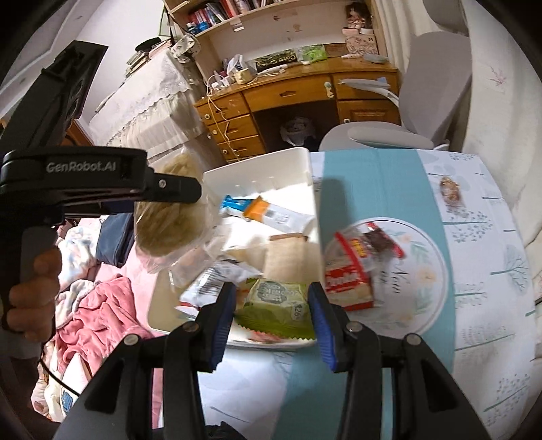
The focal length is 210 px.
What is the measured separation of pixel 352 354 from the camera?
62 millimetres

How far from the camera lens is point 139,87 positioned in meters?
1.000

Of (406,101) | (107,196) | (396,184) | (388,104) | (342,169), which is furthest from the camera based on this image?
(388,104)

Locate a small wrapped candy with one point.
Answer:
(451,191)

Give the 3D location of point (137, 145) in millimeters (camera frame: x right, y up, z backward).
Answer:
(-1047, 679, -1256)

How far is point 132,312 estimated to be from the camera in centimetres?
50.9

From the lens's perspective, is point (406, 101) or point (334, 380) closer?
point (334, 380)

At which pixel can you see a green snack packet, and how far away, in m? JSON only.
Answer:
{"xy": [276, 303], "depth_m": 0.104}

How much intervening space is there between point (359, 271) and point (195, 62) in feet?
5.090

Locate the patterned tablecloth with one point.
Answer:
[491,305]

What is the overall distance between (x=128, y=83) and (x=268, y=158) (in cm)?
165.6

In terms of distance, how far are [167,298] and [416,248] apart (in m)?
0.387

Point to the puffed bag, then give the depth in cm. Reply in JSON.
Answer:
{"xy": [169, 227], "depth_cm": 14.7}

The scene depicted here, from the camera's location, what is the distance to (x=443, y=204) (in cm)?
27.7

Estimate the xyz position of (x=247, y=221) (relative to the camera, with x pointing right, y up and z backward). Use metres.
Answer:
(-0.048, 0.021, -0.399)

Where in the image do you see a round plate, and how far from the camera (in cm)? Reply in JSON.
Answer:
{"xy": [430, 291], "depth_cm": 21.8}

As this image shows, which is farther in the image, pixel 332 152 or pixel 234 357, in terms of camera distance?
pixel 332 152

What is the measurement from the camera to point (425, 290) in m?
0.222

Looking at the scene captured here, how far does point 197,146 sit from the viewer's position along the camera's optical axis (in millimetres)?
1260

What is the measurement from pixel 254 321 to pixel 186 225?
9.6 centimetres

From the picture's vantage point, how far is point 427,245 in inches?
10.02

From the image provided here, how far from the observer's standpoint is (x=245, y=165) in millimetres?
377
